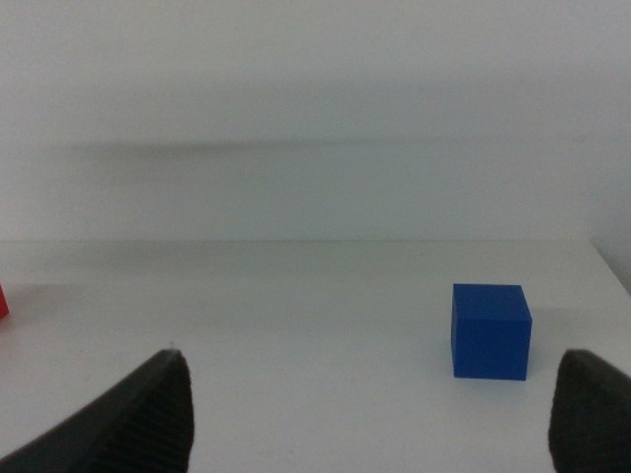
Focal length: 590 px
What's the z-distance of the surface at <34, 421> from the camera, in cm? 40.6 cm
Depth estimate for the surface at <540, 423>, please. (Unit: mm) 380 mm
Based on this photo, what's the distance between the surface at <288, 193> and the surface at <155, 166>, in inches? 5.8 in
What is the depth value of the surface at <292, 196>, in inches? 25.7 in
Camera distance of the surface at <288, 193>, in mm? 654 mm
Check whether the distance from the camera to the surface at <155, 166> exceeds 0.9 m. No
